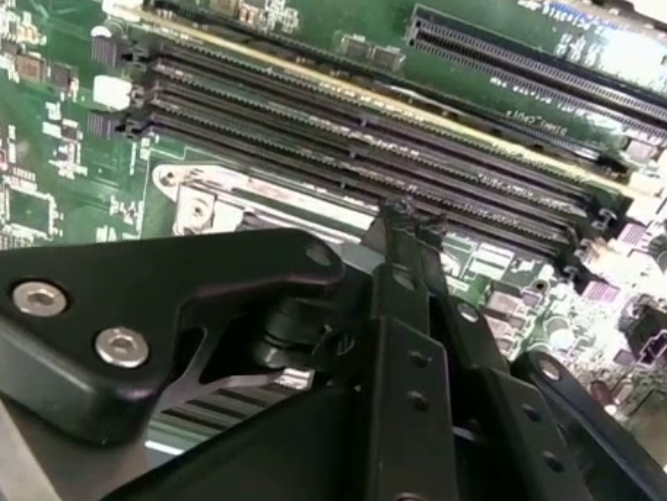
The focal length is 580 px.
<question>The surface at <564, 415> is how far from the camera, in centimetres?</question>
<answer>The depth is 10.5 cm.</answer>
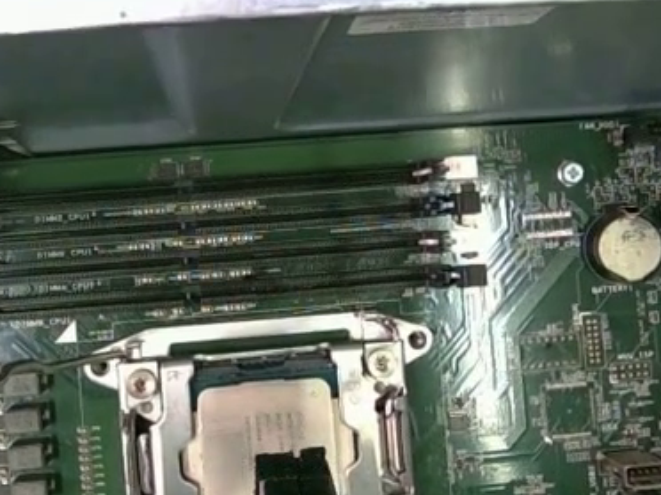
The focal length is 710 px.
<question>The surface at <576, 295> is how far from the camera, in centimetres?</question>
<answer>The depth is 22.6 cm.</answer>
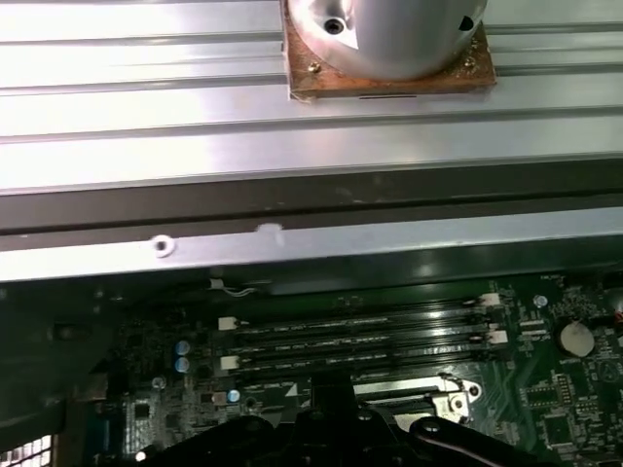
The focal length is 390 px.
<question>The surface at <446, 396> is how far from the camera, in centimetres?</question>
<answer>The depth is 21.2 cm.</answer>
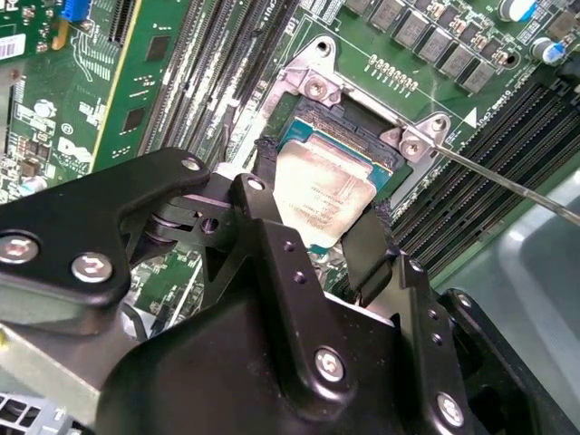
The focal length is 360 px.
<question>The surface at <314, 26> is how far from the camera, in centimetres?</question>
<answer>The depth is 13.0 cm.</answer>
